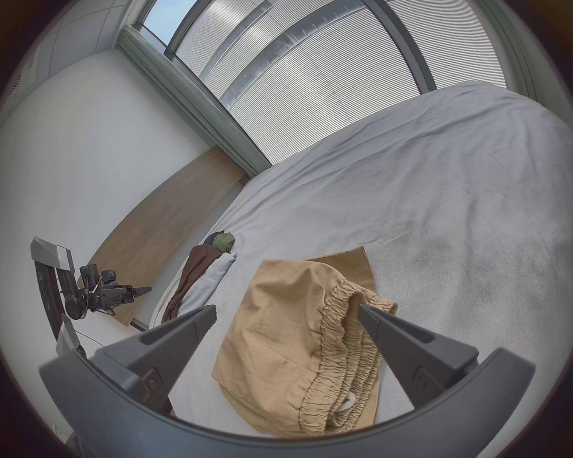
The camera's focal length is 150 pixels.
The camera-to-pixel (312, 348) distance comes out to 14cm.
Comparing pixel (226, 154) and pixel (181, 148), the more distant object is pixel (226, 154).
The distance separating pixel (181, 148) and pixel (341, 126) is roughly 130cm.
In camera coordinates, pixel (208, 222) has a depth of 108cm.
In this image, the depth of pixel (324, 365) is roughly 12cm.
